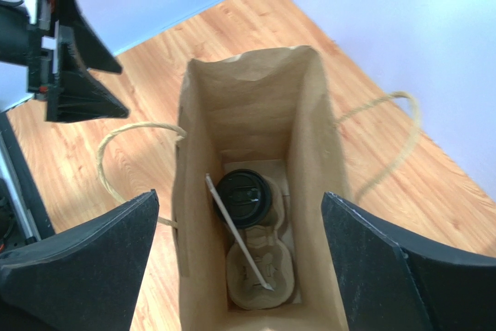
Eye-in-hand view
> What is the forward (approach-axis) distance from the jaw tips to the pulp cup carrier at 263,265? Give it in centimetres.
9.4 centimetres
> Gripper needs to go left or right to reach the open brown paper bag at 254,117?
right
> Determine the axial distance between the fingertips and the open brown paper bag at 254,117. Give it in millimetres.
232 millimetres
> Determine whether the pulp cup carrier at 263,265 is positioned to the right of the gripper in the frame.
yep
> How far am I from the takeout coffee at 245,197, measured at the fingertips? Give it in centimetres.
29.5 centimetres
